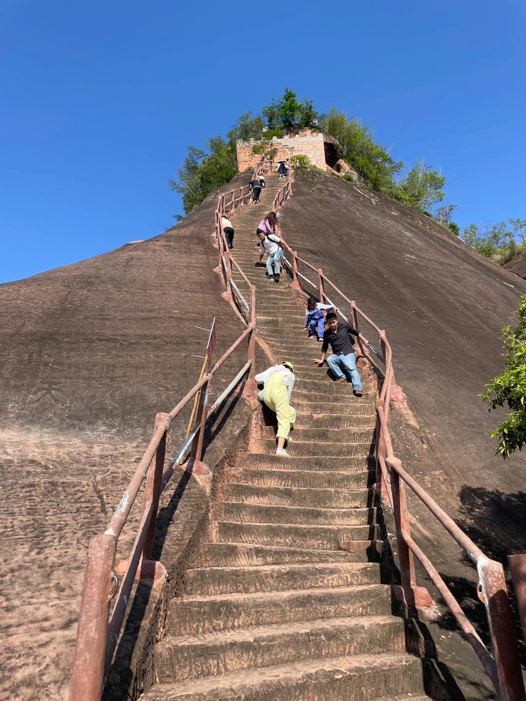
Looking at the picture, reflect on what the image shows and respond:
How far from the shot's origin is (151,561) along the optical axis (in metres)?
3.05

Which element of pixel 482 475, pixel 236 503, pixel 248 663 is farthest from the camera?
pixel 482 475

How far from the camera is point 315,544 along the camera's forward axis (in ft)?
12.6

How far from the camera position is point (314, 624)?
299 centimetres

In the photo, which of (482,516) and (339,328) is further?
(339,328)

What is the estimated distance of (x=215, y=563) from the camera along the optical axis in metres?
3.52

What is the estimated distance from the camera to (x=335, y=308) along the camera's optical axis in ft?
26.7

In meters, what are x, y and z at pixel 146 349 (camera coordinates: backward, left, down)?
(-6.70, 1.67, -0.01)

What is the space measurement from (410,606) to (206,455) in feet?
7.62

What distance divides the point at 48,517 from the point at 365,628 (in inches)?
92.4

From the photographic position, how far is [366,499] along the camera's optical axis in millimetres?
4402

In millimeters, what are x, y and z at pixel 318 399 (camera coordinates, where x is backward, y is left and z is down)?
(-6410, -765, 678)

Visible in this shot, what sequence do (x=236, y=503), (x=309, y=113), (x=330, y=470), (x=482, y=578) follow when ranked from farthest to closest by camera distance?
(x=309, y=113) → (x=330, y=470) → (x=236, y=503) → (x=482, y=578)

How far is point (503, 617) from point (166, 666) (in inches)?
70.3

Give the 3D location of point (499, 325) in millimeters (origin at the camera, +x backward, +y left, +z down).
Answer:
(-12633, -6390, -678)

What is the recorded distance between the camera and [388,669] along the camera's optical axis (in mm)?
2705

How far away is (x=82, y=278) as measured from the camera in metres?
8.95

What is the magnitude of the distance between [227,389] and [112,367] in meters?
1.82

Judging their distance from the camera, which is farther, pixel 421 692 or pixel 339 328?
pixel 339 328

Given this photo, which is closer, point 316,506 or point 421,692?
point 421,692

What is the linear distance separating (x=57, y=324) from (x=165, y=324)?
1.61 metres

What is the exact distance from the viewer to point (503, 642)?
6.22ft

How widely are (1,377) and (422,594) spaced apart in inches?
198
